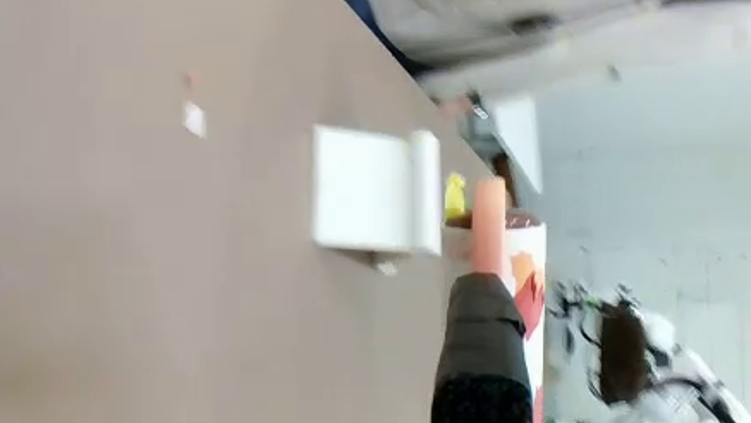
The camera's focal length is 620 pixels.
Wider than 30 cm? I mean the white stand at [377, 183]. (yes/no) No.
